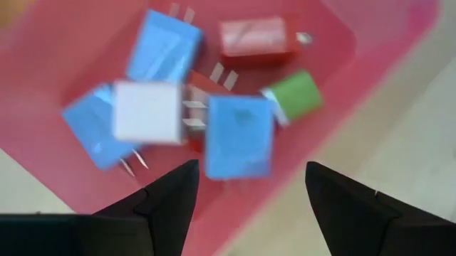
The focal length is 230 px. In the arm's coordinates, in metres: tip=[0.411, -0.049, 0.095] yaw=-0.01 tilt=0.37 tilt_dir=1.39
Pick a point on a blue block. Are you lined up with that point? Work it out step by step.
Blue block: pixel (239, 131)
Spot straight below the gripper: (240, 159)
Error right in the picture ≈ 0.000 m
Error up in the picture ≈ 0.018 m
Picture right, in the arm's axes = (cos(yaw), sin(yaw)) = (cos(-0.01), sin(-0.01)) = (1.000, -0.010)
Picture up, in the arm's axes = (-sin(yaw), cos(yaw)) = (0.010, 1.000)
Move = error right × picture right + error up × picture up = 0.000 × (1.000, -0.010) + 0.018 × (0.010, 1.000) = (0.000, 0.018) m
Target = tip + move = (0.411, -0.049) + (0.000, 0.018) = (0.411, -0.031) m
Length of the move = √(0.000² + 0.018²) = 0.018 m
Lined up (within 0.02 m)? 0.018 < 0.02, so yes
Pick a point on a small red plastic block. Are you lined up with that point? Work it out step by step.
Small red plastic block: pixel (260, 43)
Spot straight below the gripper: (240, 159)
Error right in the picture ≈ 0.015 m
Error up in the picture ≈ 0.080 m
Picture right, in the arm's axes = (cos(yaw), sin(yaw)) = (cos(-0.01), sin(-0.01)) = (1.000, -0.010)
Picture up, in the arm's axes = (-sin(yaw), cos(yaw)) = (0.010, 1.000)
Move = error right × picture right + error up × picture up = 0.015 × (1.000, -0.010) + 0.080 × (0.010, 1.000) = (0.016, 0.080) m
Target = tip + move = (0.411, -0.049) + (0.016, 0.080) = (0.427, 0.031) m
Length of the move = √(0.016² + 0.080²) = 0.082 m
Lined up (within 0.02 m)? 0.082 ≥ 0.02, so no
